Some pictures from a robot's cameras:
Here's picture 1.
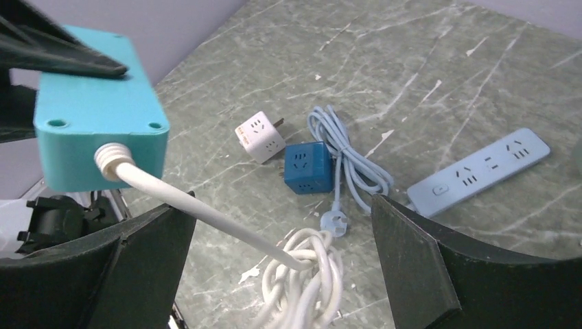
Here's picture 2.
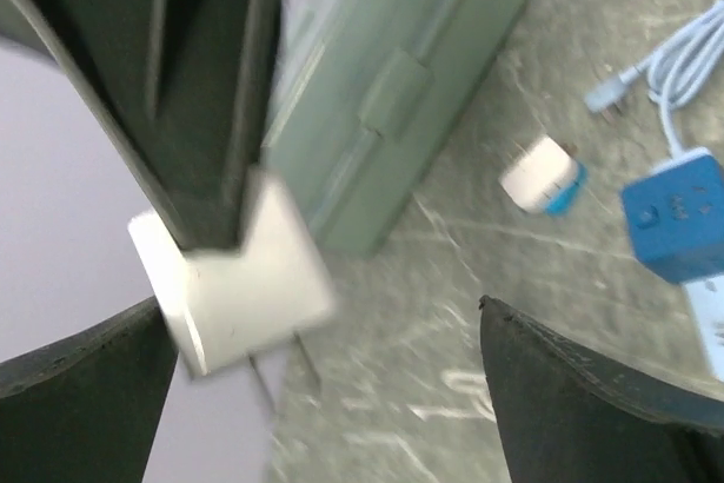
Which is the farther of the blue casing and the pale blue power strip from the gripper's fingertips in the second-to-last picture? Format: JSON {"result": "pale blue power strip"}
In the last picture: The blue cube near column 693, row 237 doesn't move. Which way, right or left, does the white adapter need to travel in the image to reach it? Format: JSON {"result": "right"}
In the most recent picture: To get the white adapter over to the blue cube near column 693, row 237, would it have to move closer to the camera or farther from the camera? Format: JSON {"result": "farther"}
